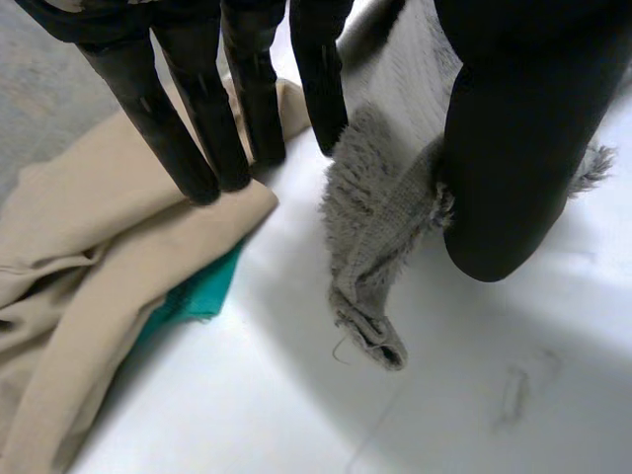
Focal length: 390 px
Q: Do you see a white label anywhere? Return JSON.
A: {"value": false}
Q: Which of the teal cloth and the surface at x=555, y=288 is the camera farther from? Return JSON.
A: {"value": "teal cloth"}
